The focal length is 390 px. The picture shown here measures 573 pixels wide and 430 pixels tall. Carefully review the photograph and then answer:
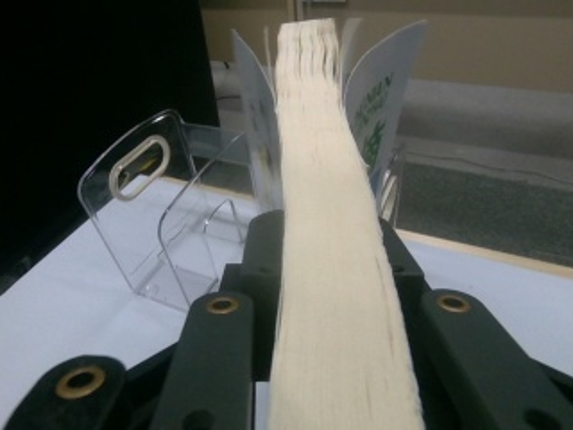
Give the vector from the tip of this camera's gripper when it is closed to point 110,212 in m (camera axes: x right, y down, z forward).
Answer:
(-0.169, -0.009, 0.242)

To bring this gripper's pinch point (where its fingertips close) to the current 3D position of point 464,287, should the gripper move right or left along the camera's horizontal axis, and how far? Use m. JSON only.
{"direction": "right", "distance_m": 0.164}

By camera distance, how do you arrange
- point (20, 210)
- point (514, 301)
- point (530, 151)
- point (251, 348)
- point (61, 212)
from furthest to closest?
point (530, 151) > point (61, 212) > point (20, 210) > point (514, 301) > point (251, 348)

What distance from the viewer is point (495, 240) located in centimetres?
128.4

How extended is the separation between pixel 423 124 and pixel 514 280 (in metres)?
1.627

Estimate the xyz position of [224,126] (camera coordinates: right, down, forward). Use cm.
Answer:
(-31.9, -45.7, 200.7)

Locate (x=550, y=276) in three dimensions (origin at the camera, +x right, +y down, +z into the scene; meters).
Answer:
(0.254, 0.059, 0.376)

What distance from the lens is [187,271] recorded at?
414 millimetres

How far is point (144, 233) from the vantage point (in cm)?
40.4

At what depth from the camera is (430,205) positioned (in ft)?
4.719

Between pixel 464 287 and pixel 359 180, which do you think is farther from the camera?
pixel 464 287

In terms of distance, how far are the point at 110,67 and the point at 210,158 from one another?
3.751 feet

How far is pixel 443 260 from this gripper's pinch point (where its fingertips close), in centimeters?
33.0

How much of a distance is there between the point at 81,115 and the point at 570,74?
1.620 metres

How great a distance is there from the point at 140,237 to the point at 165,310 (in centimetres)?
8.0

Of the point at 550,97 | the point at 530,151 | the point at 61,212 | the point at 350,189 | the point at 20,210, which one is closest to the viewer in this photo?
the point at 350,189

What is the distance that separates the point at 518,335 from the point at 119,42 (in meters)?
1.435

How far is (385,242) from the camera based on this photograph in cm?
9.1

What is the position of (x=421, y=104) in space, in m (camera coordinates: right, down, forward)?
(0.697, -0.568, 2.015)

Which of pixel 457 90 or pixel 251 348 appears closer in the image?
pixel 251 348

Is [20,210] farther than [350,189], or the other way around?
[20,210]

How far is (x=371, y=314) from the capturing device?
70 millimetres

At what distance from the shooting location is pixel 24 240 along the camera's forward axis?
4.141 ft

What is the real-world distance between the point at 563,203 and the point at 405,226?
57.5cm

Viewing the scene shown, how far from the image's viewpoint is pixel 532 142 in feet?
5.529

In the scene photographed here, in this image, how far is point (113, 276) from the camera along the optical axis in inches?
16.82

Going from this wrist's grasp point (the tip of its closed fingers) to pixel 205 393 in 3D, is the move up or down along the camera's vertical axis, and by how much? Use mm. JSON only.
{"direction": "down", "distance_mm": 17}
